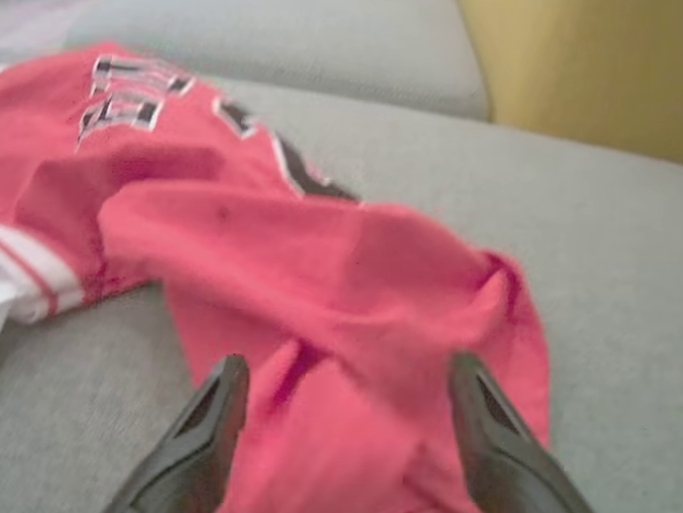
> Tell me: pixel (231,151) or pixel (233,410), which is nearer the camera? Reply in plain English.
Going with pixel (233,410).
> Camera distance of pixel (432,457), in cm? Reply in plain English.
I'd estimate 16.2 cm.
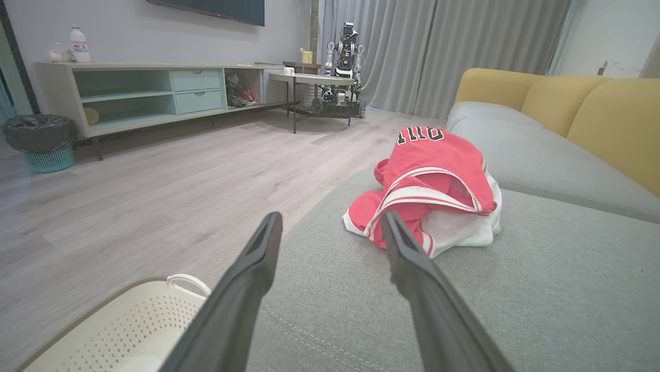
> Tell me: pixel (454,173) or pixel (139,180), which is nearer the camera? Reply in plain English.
Going with pixel (454,173).
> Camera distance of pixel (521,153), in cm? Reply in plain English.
I'd estimate 80.8 cm.
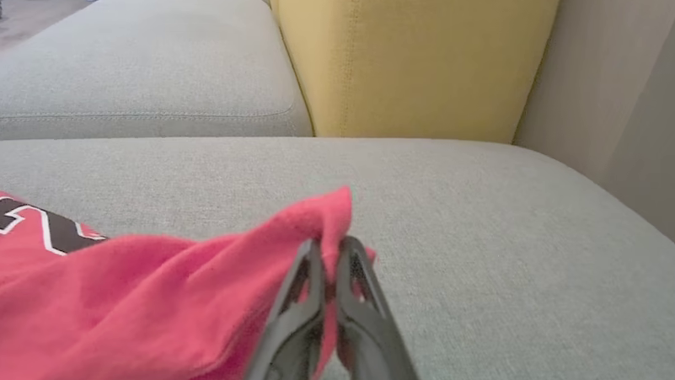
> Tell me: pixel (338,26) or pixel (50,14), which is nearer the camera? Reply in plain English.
Going with pixel (338,26).
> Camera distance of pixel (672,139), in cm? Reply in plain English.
I'd estimate 52.5 cm.
